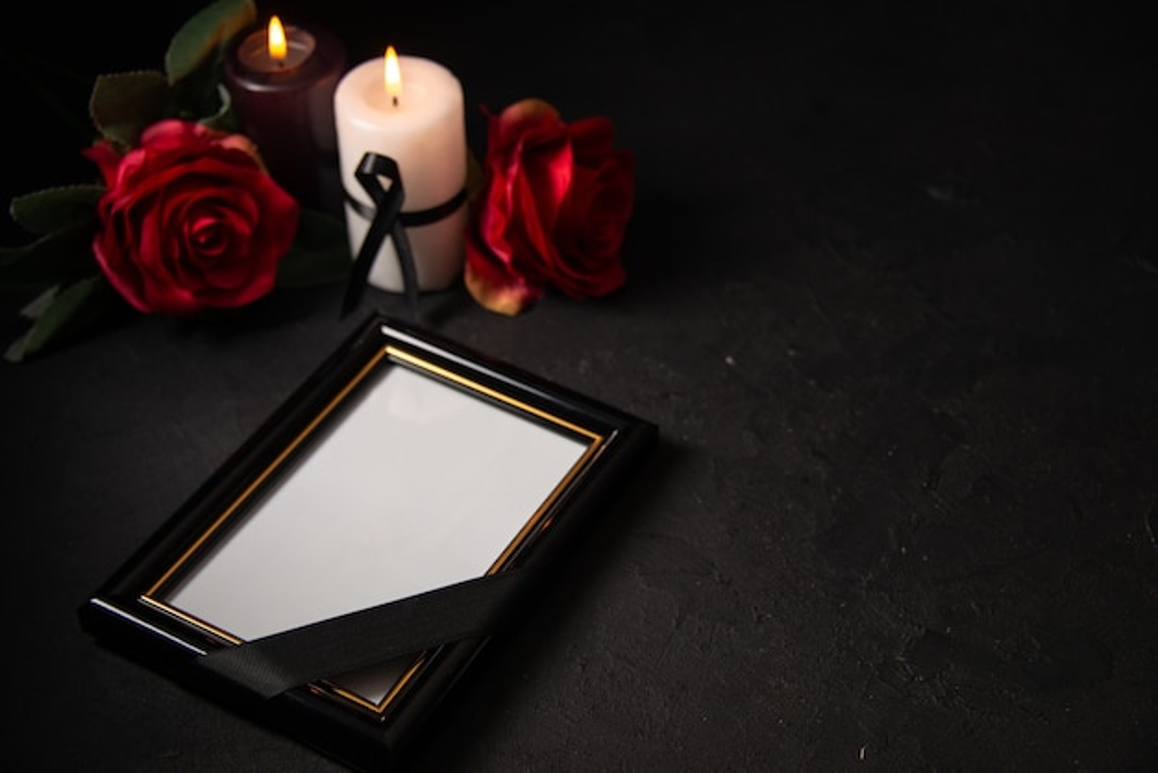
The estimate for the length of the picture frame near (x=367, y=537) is 202 millimetres.
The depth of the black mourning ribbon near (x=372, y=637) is 839 millimetres.
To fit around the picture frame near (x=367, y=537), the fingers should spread 125 millimetres.
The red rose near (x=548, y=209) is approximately 84 millimetres in width.
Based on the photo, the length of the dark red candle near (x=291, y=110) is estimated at 84 millimetres.
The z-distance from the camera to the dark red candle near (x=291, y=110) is 975 millimetres.
